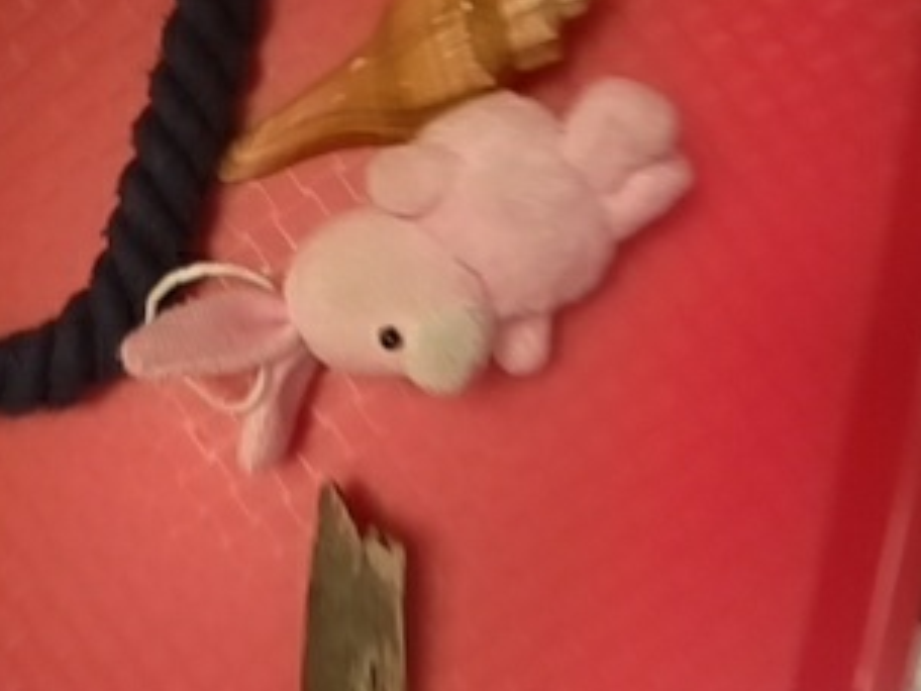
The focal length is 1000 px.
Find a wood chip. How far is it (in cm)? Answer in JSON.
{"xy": [355, 650], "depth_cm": 20.5}
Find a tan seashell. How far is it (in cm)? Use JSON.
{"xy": [431, 46], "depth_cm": 18.2}
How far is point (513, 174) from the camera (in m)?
0.18
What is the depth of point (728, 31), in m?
0.20
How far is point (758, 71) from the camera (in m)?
0.20
